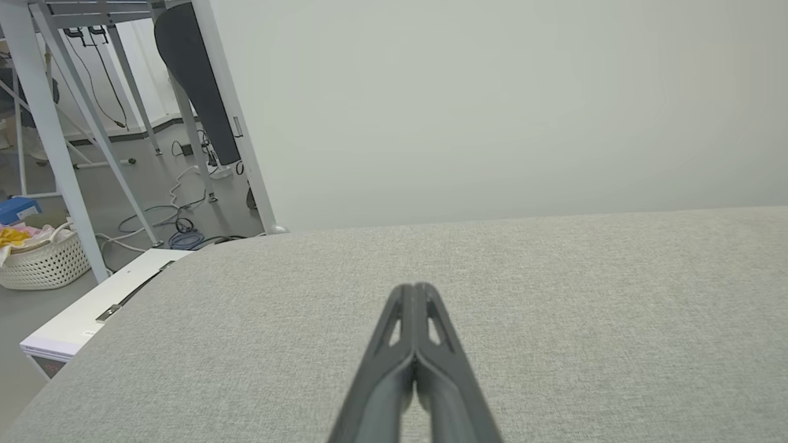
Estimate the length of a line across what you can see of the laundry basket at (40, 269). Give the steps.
True size ≈ 13.0 cm
Opposite edges: (30, 249), (50, 288)
Size in pixels = sqrt((50 - 30)^2 + (288 - 249)^2) = 44 px
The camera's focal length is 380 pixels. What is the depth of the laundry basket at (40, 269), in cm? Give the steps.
Depth = focal length * true size / size in pixels = 380 * 13.0 / 44 = 112.3 cm
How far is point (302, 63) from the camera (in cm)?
59.7
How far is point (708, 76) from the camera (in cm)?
55.8
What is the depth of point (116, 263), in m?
1.258
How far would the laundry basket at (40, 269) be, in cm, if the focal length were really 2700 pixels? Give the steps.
Depth = focal length * true size / size in pixels = 2700 * 13.0 / 44 = 797.7 cm
